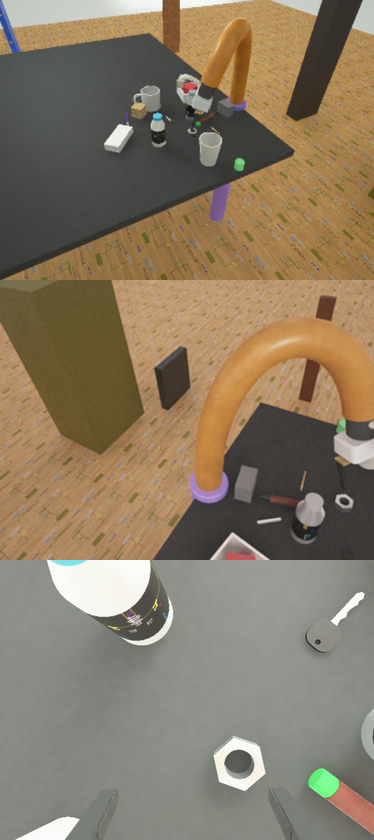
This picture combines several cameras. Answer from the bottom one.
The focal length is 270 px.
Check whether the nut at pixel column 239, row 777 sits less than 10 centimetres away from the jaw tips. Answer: Yes.
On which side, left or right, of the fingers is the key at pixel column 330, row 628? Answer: Right.
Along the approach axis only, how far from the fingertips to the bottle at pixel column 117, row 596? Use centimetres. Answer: 1.9 centimetres.
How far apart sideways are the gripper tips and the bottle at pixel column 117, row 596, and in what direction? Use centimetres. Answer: Left by 3.6 centimetres.
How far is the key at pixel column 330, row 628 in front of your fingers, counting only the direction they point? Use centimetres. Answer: 8.5 centimetres.
